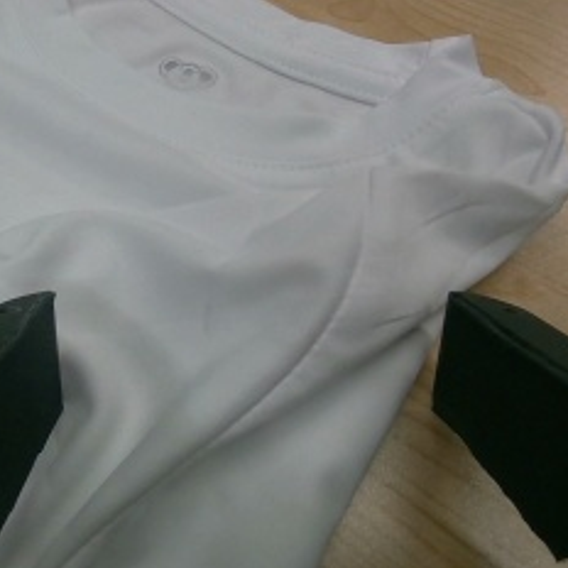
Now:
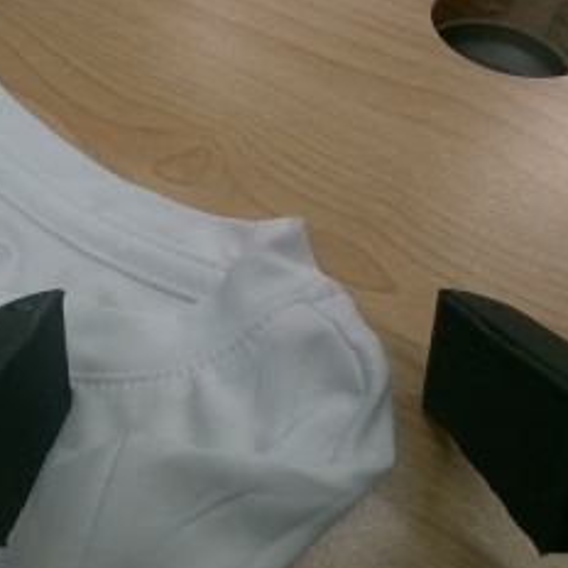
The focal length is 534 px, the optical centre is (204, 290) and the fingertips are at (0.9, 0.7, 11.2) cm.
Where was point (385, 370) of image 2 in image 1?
[560, 126]
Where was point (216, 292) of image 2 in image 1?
[399, 95]
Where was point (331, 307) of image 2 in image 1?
[502, 95]
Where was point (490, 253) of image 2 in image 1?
out of view
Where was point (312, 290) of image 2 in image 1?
[483, 84]
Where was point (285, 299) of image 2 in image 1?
[464, 90]
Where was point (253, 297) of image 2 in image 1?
[434, 93]
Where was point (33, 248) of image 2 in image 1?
[237, 70]
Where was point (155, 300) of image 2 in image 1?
[345, 105]
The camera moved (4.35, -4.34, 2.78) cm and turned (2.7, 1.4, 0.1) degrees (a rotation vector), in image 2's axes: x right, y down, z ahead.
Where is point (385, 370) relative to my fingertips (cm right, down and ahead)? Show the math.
In image 1: (560, 126)
Lens distortion: small
With the camera's turn undone = (560, 126) rotated by (-2.7, -1.4, -0.1) degrees = (537, 155)
Shift in y = 155 − 370 = -215 px
Pixels from centre = 155 − 290 = -135 px
Depth = (focal length × move down − pixels from centre × move ahead) / shift = (534 × (-4.34) − (-135) × 2.78) / (-215) = (-2317.56 − (-375.3)) / (-215) = -1942.26 / (-215) = 9.0 cm
Right of the camera = (x − centre x) × depth / focal length = (385 − 204) × 9.0 / 534 = 3.1 cm
Down from the camera = (y − centre y) × depth / focal length = (370 − 290) × 9.0 / 534 = 1.3 cm
From the fingertips = (right, down, depth) − fingertips = (3.1, 1.3, 9.0) − (0.9, 0.7, 11.2) = (2.2, 0.6, -2.2) cm
Would the fingertips close on that exact spot? maybe
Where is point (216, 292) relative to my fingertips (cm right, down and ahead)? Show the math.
In image 1: (399, 95)
Lens distortion: small
With the camera's turn undone = (399, 95) rotated by (-2.7, -1.4, -0.1) degrees = (381, 124)
Shift in y = 124 − 292 = -168 px
Pixels from centre = 124 − 290 = -166 px
Depth = (focal length × move down − pixels from centre × move ahead) / shift = (534 × (-4.34) − (-166) × 2.78) / (-168) = (-2317.56 − (-461.48)) / (-168) = -1856.08 / (-168) = 11.0 cm
Right of the camera = (x − centre x) × depth / focal length = (216 − 204) × 11.0 / 534 = 0.2 cm
Down from the camera = (y − centre y) × depth / focal length = (292 − 290) × 11.0 / 534 = 0.0 cm
From the fingertips = (right, down, depth) − fingertips = (0.2, 0.0, 11.0) − (0.9, 0.7, 11.2) = (-0.7, -0.7, -0.2) cm
Would the fingertips close on that exact spot? yes
